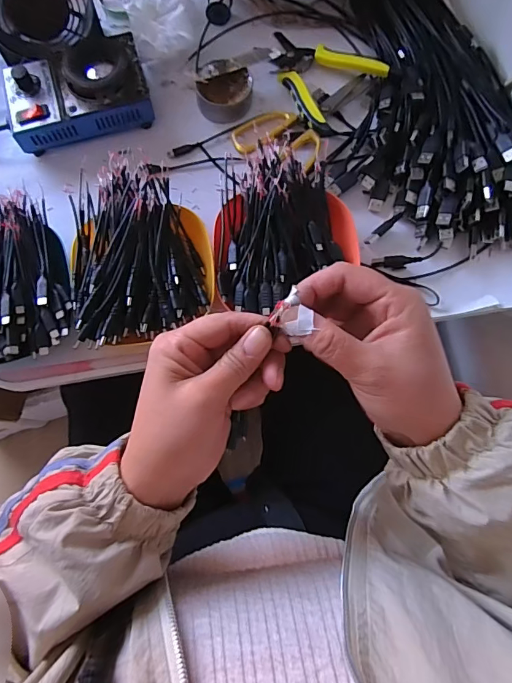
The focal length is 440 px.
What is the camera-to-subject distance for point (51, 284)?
1.281 ft

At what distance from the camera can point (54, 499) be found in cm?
25.2

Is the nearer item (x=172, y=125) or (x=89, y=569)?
(x=89, y=569)

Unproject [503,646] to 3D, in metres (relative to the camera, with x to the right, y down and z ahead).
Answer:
(0.121, 0.149, 0.230)

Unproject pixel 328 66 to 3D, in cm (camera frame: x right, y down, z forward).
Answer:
(8.3, -31.5, 48.9)

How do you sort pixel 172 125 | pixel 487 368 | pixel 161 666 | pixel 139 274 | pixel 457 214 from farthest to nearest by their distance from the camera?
pixel 487 368 > pixel 172 125 > pixel 457 214 > pixel 139 274 > pixel 161 666

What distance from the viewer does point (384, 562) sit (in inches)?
11.21

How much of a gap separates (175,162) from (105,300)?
186 mm

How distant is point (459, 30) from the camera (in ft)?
1.58

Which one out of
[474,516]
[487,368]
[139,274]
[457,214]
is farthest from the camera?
[487,368]

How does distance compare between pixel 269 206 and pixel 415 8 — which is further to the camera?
pixel 415 8

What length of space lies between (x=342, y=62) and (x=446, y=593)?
513 millimetres

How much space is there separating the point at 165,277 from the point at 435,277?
26.9 centimetres

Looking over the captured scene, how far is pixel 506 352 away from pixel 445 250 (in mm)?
188

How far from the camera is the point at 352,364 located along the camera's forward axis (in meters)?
0.25

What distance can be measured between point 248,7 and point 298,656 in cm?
62.0

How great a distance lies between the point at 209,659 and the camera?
0.773 ft

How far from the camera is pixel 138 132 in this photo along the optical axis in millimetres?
471

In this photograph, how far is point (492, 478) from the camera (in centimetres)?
25.1

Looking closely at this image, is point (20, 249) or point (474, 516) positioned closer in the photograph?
point (474, 516)

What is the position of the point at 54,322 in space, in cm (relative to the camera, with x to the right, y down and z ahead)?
(-18.3, -1.7, 38.5)

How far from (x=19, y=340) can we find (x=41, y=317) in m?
0.03

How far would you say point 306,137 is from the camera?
46.0cm
